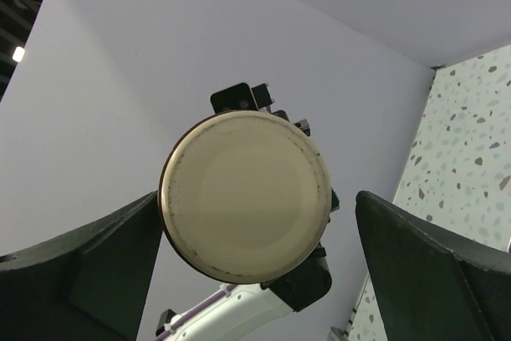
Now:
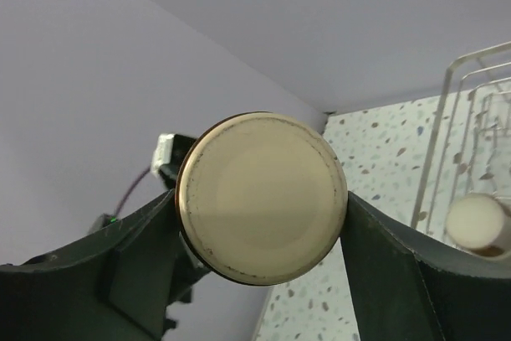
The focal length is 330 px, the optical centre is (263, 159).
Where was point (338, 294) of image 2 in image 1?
hidden
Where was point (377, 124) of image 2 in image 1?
[496, 67]
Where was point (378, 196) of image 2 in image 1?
[497, 144]
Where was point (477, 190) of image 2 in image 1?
out of view
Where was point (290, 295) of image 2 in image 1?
hidden
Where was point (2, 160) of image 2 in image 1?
[144, 125]
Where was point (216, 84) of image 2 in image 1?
[315, 47]
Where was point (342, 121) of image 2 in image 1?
[453, 73]
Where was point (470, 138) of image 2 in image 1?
out of view
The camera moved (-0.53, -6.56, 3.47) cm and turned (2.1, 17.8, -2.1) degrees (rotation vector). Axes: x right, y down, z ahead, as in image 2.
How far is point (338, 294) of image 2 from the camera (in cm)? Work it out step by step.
Match in image 1: hidden, so can't triangulate
Depth ≈ 63.5 cm
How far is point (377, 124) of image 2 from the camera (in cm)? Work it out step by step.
Match in image 1: (496, 67)
Lens distortion: small
Without the rotation = (496, 67) rotated by (-2.1, -17.8, 2.1) degrees = (368, 98)
Parallax in y = 98 - 124 = -26 px
Pixels from centre = 98 - 159 = -61 px
Depth = (focal length * move down - pixels from centre * move ahead) / parallax = (330 * (-6.56) - (-61) * 3.47) / (-26) = (-2164.8 - (-211.67)) / (-26) = -1953.13 / (-26) = 75.1 cm
